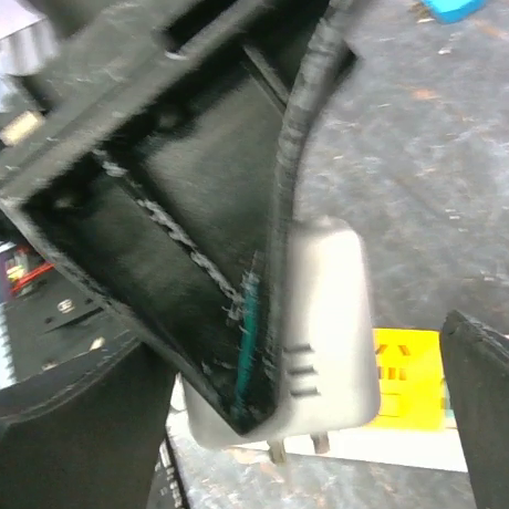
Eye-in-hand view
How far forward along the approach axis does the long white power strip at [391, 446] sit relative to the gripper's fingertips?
1.1 inches
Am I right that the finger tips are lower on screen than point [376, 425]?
no
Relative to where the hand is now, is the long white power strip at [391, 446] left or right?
right
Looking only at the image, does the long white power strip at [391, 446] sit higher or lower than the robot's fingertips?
lower
